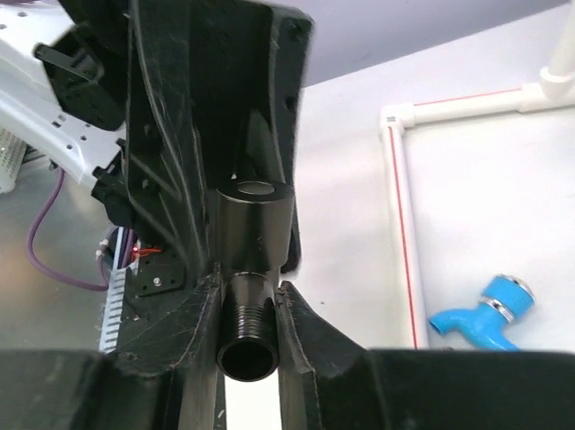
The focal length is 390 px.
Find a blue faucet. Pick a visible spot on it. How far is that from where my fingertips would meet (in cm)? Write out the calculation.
Where the fingertips would meet: pixel (248, 287), depth ~ 14.9 cm
Blue faucet: pixel (507, 299), depth ~ 34.8 cm
Forward = object depth - fingertip depth = 34.8 - 14.9 = 19.9 cm
Right of the fingertips ~ 22.8 cm
Down from the fingertips ~ 3.6 cm
Distance = sqrt(forward**2 + right**2 + down**2) = sqrt(19.9**2 + 22.8**2 + 3.6**2) = 30.5 cm
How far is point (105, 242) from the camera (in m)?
0.588
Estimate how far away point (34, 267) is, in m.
0.617
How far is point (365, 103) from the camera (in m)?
0.601
